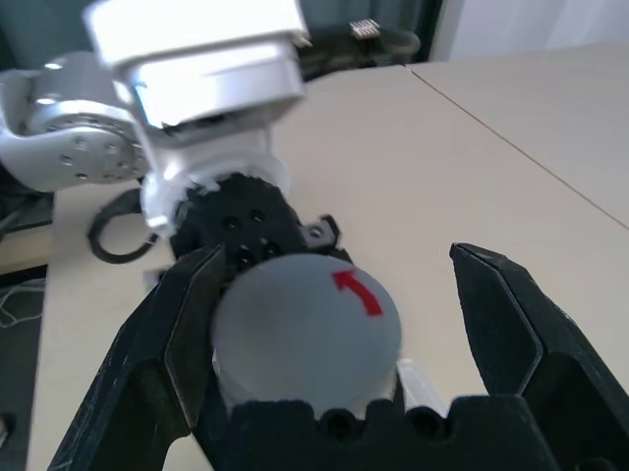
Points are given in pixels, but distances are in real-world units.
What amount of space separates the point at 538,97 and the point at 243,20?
0.798 m

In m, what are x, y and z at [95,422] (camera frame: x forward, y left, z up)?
(0.064, 0.035, -0.031)

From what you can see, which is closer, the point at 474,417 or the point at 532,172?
the point at 474,417

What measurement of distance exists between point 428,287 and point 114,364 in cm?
34.9

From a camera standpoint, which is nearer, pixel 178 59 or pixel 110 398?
pixel 110 398

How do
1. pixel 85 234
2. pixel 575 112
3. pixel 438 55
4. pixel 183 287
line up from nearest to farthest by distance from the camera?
pixel 183 287, pixel 85 234, pixel 575 112, pixel 438 55

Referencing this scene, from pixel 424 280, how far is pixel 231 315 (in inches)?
12.42

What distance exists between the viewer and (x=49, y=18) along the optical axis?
1.175 metres

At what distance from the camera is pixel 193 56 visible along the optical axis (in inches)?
4.57

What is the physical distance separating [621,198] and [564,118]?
0.234 meters

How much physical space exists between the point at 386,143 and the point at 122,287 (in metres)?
0.413

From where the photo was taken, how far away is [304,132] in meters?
0.606

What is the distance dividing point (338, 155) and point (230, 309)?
0.471m

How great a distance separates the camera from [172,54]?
114mm

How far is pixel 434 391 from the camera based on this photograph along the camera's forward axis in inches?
11.55

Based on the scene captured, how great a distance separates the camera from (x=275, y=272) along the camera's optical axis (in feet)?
0.396

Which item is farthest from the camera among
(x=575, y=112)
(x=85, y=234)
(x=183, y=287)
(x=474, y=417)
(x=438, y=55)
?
(x=438, y=55)

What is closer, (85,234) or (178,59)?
(178,59)

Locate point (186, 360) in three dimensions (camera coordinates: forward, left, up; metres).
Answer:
(0.085, 0.027, -0.028)

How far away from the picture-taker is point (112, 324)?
0.339m

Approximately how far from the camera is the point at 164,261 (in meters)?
0.393

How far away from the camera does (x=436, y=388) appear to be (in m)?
0.304

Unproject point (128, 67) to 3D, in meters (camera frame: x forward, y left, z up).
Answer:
(0.115, 0.054, 0.050)
